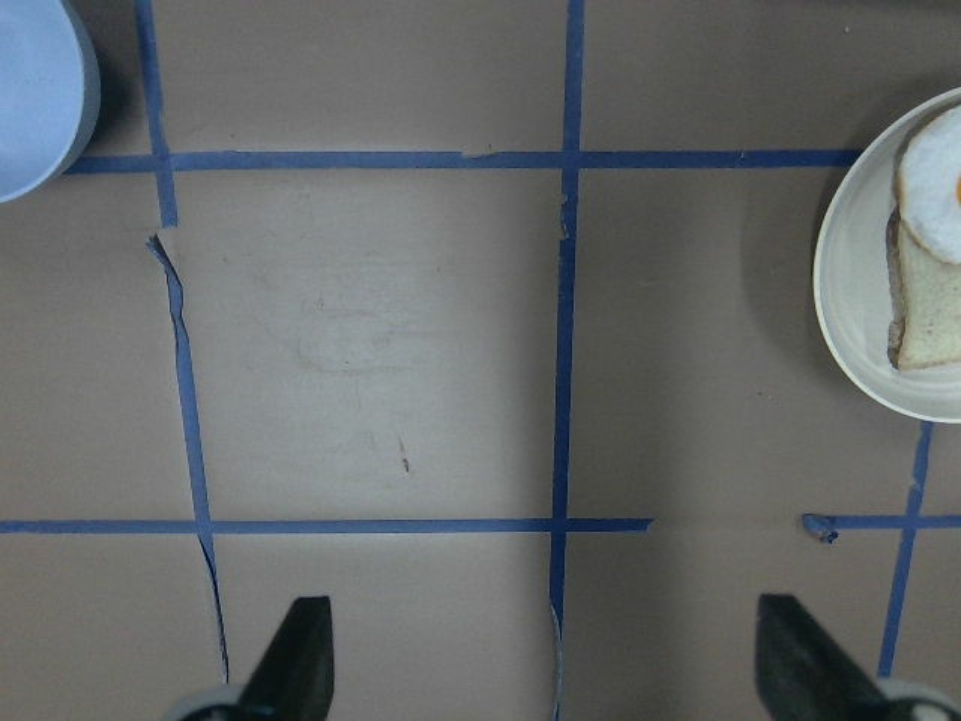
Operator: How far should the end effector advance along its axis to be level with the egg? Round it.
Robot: 0.24 metres.
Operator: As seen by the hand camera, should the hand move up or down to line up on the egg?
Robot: Up.
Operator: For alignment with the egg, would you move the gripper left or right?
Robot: Right.
